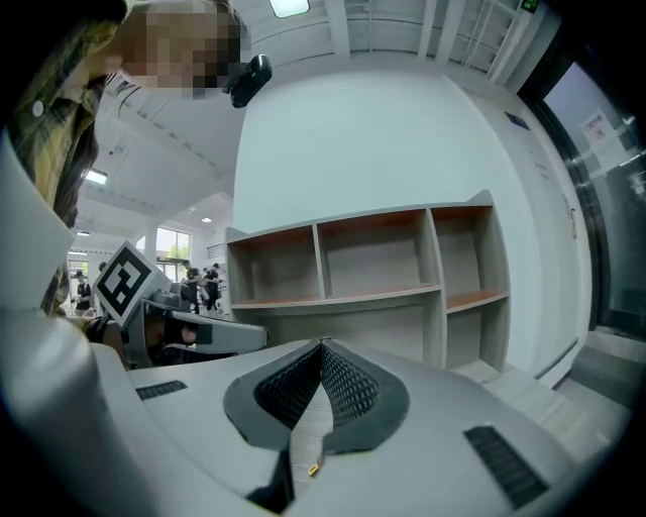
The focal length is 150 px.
1. How much distance separates the camera from the spot at 318,237?
[A] 0.203 meters
[B] 0.403 meters
B
2. Is it the spot at 362,380 or the spot at 434,198 that's farther from the camera?
[A] the spot at 434,198
[B] the spot at 362,380
A
3. how far away is the spot at 415,249 from the camera in this shot
[A] 0.262 meters
[B] 0.464 meters
B
4. Along the viewing direction, how far away is the spot at 296,239?
[A] 0.529 meters
[B] 0.970 meters
[C] 0.289 meters
A
